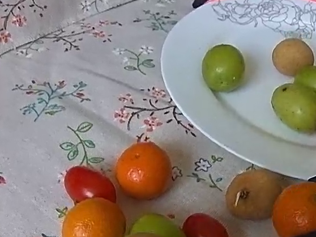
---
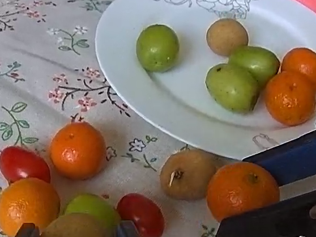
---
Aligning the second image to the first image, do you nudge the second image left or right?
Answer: Right
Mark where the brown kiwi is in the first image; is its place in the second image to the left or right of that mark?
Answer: Left
